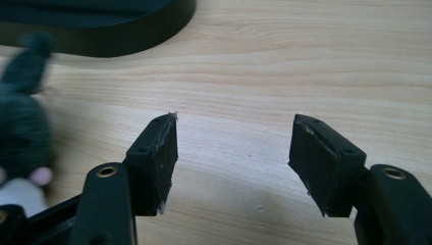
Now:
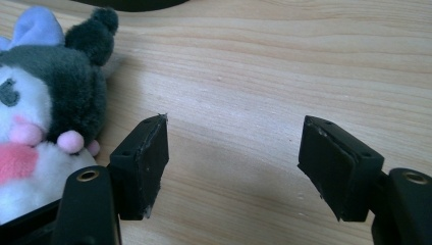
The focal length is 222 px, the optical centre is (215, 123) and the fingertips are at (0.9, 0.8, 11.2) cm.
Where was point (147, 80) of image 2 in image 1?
[118, 112]
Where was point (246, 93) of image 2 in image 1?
[207, 116]
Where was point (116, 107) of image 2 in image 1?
[88, 138]
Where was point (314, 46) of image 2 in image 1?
[269, 71]
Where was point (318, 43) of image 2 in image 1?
[273, 69]
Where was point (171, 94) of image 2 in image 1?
[139, 123]
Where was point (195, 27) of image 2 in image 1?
[163, 65]
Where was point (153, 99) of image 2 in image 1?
[122, 129]
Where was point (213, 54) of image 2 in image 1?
[178, 86]
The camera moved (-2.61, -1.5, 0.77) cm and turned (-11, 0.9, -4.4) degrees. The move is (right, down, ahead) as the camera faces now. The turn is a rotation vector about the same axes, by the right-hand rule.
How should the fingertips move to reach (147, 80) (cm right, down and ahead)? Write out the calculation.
In image 1: (118, 112)
Lens distortion: small
With the camera's turn undone = (118, 112) rotated by (11, -0.9, 4.4) degrees = (113, 60)
Shift in x = 113 − 147 = -34 px
Pixels from centre = 113 − 215 = -102 px
Depth = (focal length × move right − pixels from centre × move ahead) ÷ shift = (222 × (-2.61) − (-102) × 0.77) ÷ (-34) = (-579.42 − (-78.54)) ÷ (-34) = -500.88 ÷ (-34) = 14.7 cm
Right of the camera = (x − centre x) × depth ÷ focal length = (147 − 215) × 14.7 ÷ 222 = -4.5 cm
Down from the camera = (y − centre y) × depth ÷ focal length = (80 − 123) × 14.7 ÷ 222 = -2.8 cm
From the fingertips = (right, down, depth) − fingertips = (-4.5, -2.8, 14.7) − (0.9, 0.8, 11.2) = (-5.4, -3.6, 3.5) cm
Between the fingers? no
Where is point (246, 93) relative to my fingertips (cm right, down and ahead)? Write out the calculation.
In image 1: (207, 116)
Lens distortion: small
With the camera's turn undone = (207, 116) rotated by (11, -0.9, 4.4) degrees = (205, 72)
Shift in x = 205 − 246 = -41 px
Pixels from centre = 205 − 215 = -10 px
Depth = (focal length × move right − pixels from centre × move ahead) ÷ shift = (222 × (-2.61) − (-10) × 0.77) ÷ (-41) = (-579.42 − (-7.7)) ÷ (-41) = -571.72 ÷ (-41) = 13.9 cm
Right of the camera = (x − centre x) × depth ÷ focal length = (246 − 215) × 13.9 ÷ 222 = 1.9 cm
Down from the camera = (y − centre y) × depth ÷ focal length = (93 − 123) × 13.9 ÷ 222 = -1.9 cm
From the fingertips = (right, down, depth) − fingertips = (1.9, -1.9, 13.9) − (0.9, 0.8, 11.2) = (1.0, -2.7, 2.7) cm
Between the fingers? no
